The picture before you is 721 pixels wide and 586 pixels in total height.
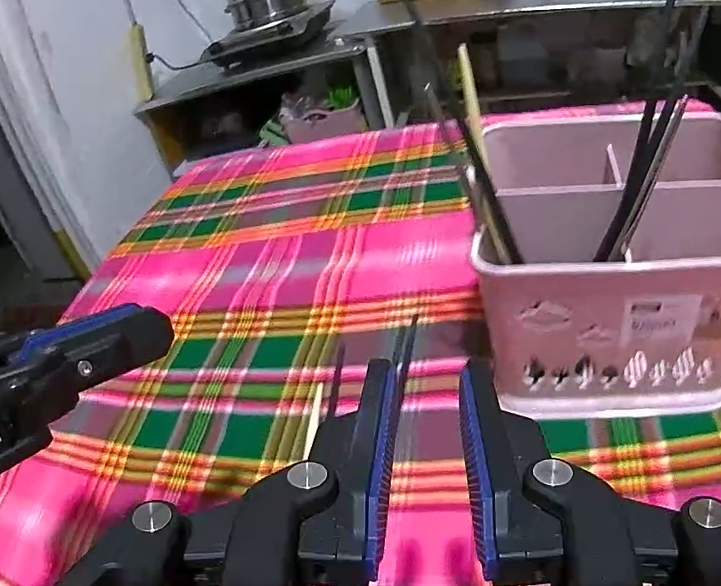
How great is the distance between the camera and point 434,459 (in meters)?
0.279

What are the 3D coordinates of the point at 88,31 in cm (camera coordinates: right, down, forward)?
(-80.2, -70.9, 116.0)

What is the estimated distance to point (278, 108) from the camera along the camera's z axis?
1.476 m

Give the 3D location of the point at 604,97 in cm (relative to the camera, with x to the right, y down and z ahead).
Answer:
(69.4, -55.9, 126.6)

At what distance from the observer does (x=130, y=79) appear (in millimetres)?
1342

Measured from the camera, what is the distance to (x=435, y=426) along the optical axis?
29.7cm

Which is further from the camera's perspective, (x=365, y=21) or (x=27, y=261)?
(x=27, y=261)

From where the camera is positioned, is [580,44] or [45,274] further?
[45,274]

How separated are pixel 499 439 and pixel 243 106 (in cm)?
160.3

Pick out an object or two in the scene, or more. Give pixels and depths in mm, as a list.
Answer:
- pink divided utensil holder [626,307]: 214 mm

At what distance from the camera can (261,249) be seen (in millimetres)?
504

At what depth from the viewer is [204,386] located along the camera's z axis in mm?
378

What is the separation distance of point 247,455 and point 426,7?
132.9 centimetres

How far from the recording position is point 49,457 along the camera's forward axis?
14.14 inches

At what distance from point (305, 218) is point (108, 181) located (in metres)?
1.098

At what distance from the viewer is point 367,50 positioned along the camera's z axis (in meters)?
1.191

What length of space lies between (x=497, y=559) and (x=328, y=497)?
1.14 inches

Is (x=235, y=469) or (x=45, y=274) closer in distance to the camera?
(x=235, y=469)
